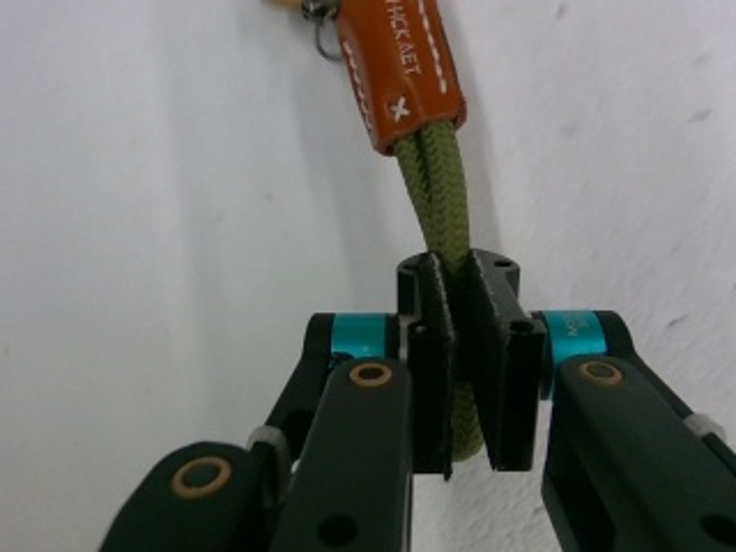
At what distance from the camera does point (396, 428) appear?
A) 3.2 centimeters
B) 9.9 centimeters
C) 17.5 centimeters
D) 5.6 centimeters
D) 5.6 centimeters
Find the distance between point (364, 290) and the camera.
A) 13.1 centimeters
B) 8.3 centimeters
A) 13.1 centimeters
Tell me how far it is between point (516, 113) and point (364, 290).
A) 6.0 centimeters
B) 3.6 centimeters
C) 10.2 centimeters
D) 17.3 centimeters
A) 6.0 centimeters
Give the depth of point (286, 194) relative to the camera.
A) 23.1 centimeters
B) 39.2 centimeters
C) 8.0 centimeters
D) 13.6 centimeters
D) 13.6 centimeters
Point (286, 194) from point (550, 178), distance?
A) 29.3 centimeters
B) 6.9 centimeters
C) 14.3 centimeters
D) 3.4 centimeters
B) 6.9 centimeters
